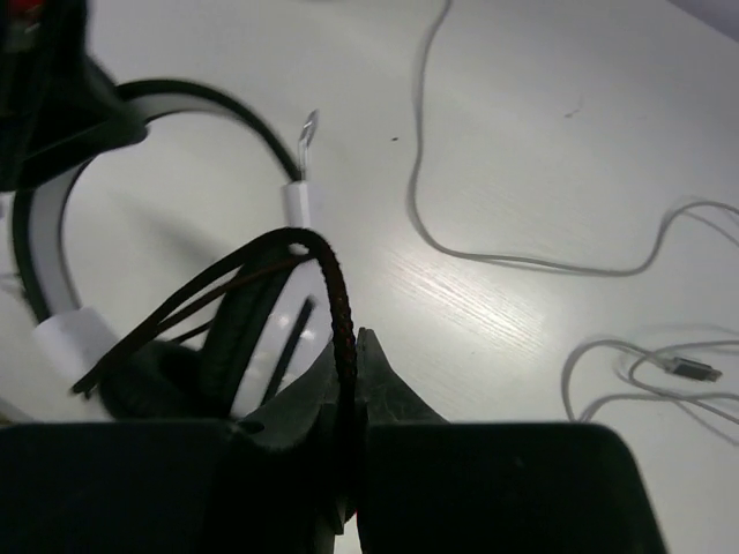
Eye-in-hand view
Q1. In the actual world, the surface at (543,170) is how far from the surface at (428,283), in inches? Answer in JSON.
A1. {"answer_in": 7}

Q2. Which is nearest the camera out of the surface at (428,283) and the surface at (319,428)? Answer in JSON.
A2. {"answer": "surface at (319,428)"}

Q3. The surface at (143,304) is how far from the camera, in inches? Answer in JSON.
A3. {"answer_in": 16}

